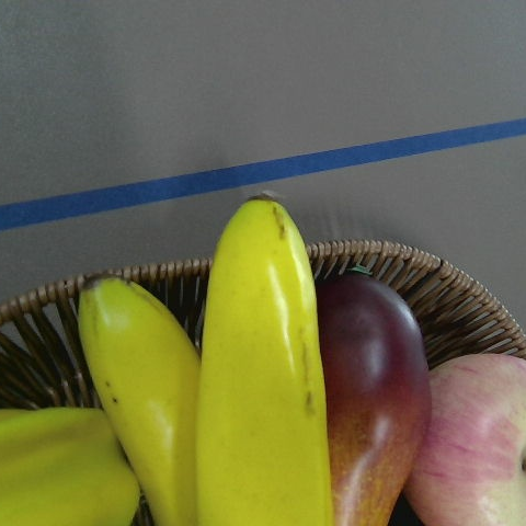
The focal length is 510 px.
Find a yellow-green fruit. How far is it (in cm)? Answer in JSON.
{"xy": [263, 470], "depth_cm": 14.4}
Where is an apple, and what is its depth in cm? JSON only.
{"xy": [509, 452], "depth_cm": 18.8}
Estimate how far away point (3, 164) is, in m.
0.21
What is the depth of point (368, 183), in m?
0.27
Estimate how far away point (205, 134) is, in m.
0.24
